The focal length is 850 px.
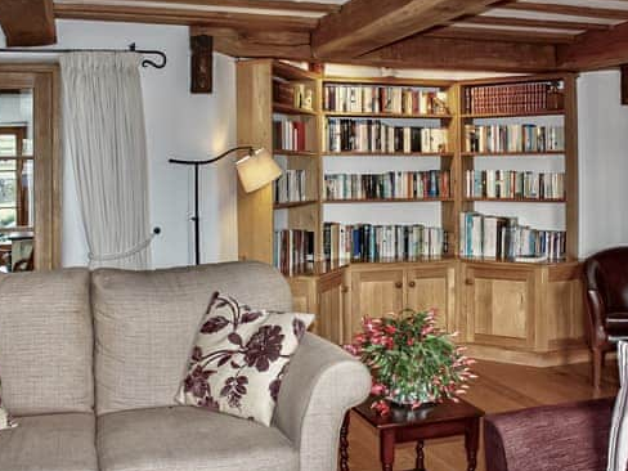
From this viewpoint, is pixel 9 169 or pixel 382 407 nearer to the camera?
pixel 382 407

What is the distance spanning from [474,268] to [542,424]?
12.8ft

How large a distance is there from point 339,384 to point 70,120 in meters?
2.82

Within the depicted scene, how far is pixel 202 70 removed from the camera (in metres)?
5.11

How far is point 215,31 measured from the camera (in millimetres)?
5172

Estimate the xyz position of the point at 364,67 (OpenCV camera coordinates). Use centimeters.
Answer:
(36, -120, 617)

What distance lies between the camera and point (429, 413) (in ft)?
9.87

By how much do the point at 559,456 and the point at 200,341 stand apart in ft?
4.70

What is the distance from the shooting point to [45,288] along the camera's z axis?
129 inches

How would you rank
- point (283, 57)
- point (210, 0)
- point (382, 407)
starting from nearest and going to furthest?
1. point (382, 407)
2. point (210, 0)
3. point (283, 57)

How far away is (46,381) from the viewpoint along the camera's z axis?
10.5 ft

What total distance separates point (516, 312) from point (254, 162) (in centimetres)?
240

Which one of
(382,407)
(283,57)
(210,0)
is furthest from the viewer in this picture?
(283,57)

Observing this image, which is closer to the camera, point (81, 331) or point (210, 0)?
point (81, 331)

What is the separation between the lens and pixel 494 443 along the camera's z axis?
7.81 ft

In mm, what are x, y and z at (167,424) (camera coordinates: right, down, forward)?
(-513, 663, 2984)

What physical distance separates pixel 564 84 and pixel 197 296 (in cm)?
384

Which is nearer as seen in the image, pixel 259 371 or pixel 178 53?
pixel 259 371

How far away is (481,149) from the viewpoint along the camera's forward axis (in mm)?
6392

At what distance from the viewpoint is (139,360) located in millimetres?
3278

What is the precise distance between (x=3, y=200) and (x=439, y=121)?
3259mm

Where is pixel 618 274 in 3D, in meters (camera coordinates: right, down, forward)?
(2.06, 0.27, 5.78)

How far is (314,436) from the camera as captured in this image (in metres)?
2.82
